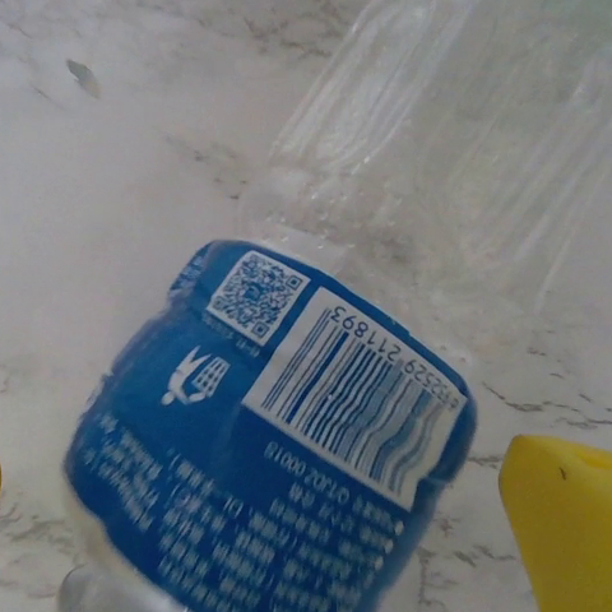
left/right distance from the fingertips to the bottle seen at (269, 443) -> Right 0.1 inches
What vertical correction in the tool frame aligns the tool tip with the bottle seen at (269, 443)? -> Up 1.0 inches
